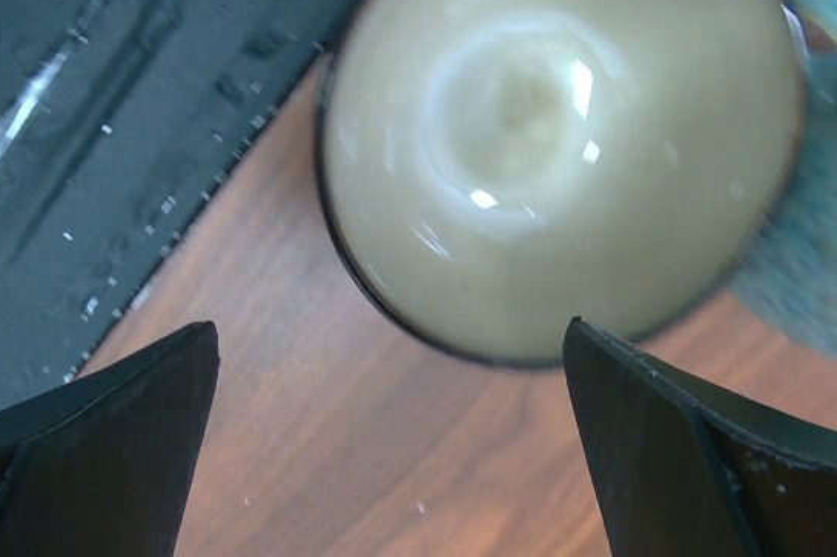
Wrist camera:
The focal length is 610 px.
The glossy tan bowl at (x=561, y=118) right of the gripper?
yes

